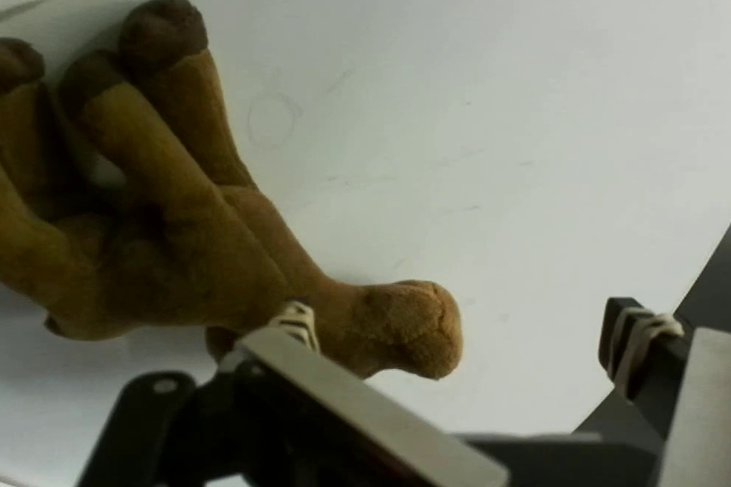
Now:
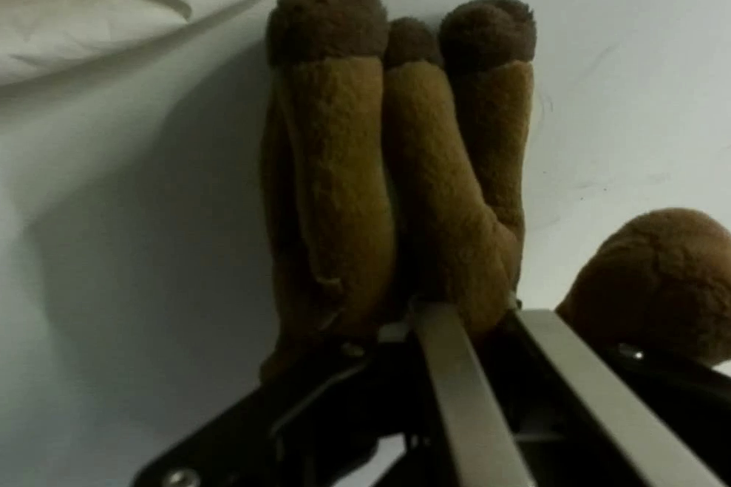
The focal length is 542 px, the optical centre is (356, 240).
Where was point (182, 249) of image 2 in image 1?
out of view
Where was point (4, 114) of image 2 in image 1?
out of view
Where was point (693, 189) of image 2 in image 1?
[416, 189]
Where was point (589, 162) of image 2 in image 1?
[333, 161]
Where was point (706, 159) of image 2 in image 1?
[427, 167]
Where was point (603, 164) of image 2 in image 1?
[344, 164]
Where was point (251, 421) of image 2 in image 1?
on the gripper
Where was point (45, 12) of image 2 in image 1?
out of view
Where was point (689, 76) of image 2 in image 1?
[413, 102]
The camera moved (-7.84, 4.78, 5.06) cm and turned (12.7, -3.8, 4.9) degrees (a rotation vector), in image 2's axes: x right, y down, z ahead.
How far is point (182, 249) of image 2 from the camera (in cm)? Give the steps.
Same point in image 1: out of view, so can't triangulate
Depth by eye ≈ 19.8 cm
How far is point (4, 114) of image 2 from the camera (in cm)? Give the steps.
Same point in image 1: out of view, so can't triangulate
Depth by eye ≈ 18.4 cm
